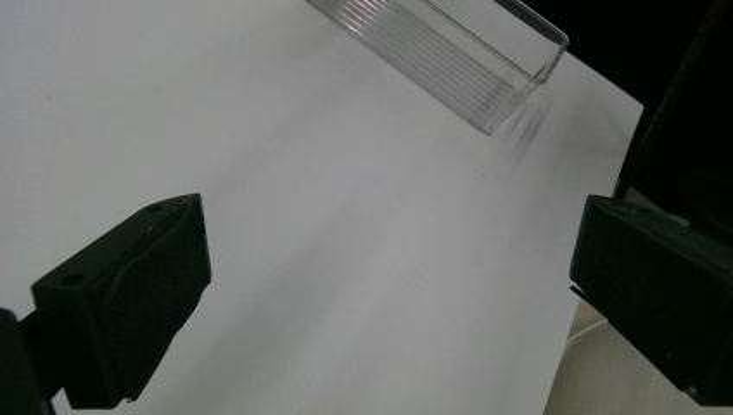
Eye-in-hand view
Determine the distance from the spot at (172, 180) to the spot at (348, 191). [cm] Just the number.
12.0
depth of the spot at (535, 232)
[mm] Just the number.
324
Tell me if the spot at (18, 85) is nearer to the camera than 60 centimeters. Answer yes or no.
yes
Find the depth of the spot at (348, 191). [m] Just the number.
0.283
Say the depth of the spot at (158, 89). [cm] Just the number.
27.4
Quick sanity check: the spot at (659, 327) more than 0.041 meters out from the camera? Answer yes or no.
yes
